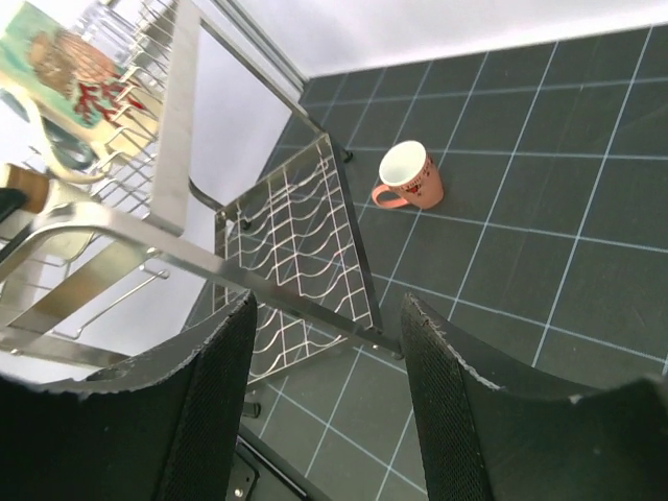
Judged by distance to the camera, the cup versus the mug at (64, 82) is farther.
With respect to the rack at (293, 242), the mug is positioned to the left in the frame.
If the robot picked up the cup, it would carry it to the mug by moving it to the left in the frame.
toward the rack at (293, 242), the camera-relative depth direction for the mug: farther
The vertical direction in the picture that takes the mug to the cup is down.
